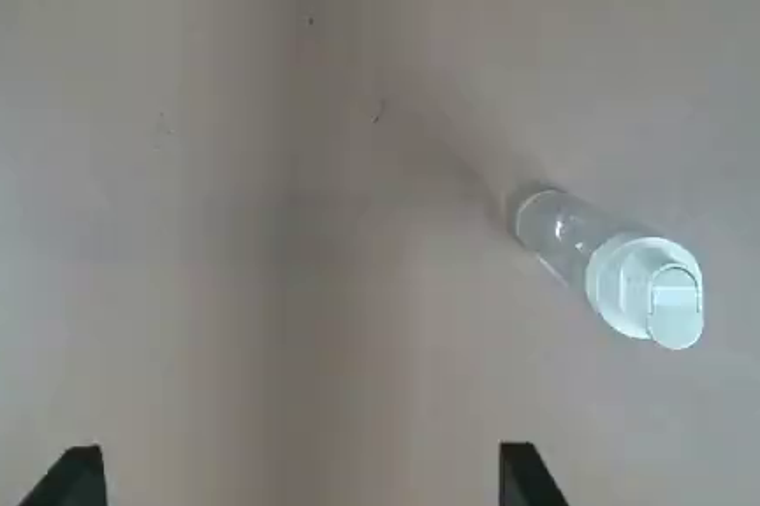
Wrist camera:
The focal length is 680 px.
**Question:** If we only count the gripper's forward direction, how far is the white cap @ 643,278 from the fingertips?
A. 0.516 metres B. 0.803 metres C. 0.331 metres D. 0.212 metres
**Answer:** D

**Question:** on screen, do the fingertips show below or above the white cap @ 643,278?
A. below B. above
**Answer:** A

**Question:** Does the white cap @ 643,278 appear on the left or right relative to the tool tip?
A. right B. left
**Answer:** A

